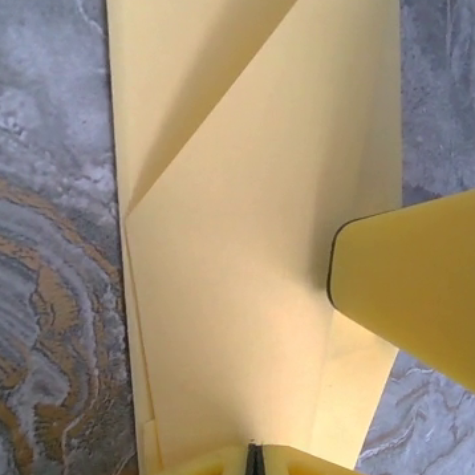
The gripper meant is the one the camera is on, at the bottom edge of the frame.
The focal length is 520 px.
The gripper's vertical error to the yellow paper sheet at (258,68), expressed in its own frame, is 6 centimeters up.
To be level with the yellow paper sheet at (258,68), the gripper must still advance 4 centimeters.
